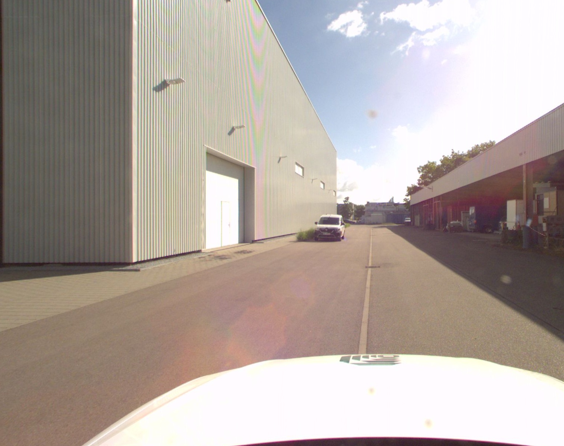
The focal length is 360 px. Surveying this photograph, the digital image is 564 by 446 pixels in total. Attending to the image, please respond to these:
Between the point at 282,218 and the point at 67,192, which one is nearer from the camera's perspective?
the point at 67,192

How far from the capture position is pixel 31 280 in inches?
409

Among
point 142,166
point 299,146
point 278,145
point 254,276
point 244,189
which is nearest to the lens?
point 254,276

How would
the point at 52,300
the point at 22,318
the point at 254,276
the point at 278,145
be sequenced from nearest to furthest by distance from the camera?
the point at 22,318, the point at 52,300, the point at 254,276, the point at 278,145

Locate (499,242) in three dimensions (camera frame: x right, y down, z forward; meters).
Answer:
(11.62, 1.05, 17.45)

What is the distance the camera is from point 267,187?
24804 mm

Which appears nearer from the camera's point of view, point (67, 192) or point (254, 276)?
point (254, 276)

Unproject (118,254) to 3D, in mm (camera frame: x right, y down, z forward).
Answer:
(-4473, 878, 11892)

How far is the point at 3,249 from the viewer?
12.8m

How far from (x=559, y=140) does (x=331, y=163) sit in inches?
1948

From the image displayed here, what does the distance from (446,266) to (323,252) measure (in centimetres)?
710

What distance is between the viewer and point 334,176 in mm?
64405

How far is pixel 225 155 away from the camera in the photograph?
1824 cm

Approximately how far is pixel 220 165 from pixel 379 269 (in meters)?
11.1

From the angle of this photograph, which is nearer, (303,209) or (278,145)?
(278,145)

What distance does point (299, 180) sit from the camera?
35212 mm

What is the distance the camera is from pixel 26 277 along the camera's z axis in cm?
1082

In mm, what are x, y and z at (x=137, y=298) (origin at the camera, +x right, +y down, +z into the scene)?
(-2545, 1367, 7580)

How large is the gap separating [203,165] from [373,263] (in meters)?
8.15

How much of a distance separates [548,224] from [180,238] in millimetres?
14540

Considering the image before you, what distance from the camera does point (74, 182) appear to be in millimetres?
12233

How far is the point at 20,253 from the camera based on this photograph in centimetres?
1264

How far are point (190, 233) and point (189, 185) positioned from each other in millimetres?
1802
